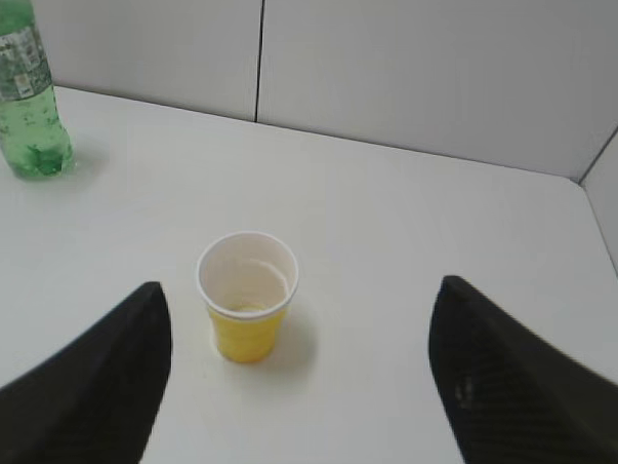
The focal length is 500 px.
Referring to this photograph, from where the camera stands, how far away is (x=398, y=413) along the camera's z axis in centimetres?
37.3

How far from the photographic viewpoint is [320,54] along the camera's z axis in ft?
1.642

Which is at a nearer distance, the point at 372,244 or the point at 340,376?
the point at 340,376

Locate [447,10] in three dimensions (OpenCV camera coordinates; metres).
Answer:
(0.123, -0.197, 0.446)

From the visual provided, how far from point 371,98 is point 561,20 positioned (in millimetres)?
184

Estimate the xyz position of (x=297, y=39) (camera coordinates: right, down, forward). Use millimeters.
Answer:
(-11, -190, 492)

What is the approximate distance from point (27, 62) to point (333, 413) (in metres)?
0.358

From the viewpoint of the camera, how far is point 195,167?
0.509m

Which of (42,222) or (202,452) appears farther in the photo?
(42,222)

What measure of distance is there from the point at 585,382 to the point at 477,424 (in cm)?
2.7

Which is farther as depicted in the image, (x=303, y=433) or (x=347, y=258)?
(x=347, y=258)

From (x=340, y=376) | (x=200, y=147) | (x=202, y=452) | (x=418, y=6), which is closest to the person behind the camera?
(x=202, y=452)

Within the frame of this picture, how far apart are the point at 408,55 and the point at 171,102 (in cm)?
27.2

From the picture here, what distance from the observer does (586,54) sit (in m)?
0.454

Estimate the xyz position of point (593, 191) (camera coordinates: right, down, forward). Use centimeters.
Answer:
(29.5, -4.2, 52.5)

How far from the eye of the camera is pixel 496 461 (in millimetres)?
92

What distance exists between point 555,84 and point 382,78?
164mm

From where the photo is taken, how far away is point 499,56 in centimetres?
46.9

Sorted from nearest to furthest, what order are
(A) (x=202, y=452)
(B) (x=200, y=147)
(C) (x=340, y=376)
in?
(A) (x=202, y=452), (C) (x=340, y=376), (B) (x=200, y=147)

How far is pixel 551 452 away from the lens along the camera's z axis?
7.4 cm

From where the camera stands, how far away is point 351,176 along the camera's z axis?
0.522 metres

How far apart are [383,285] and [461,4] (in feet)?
0.840

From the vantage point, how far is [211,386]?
373 mm
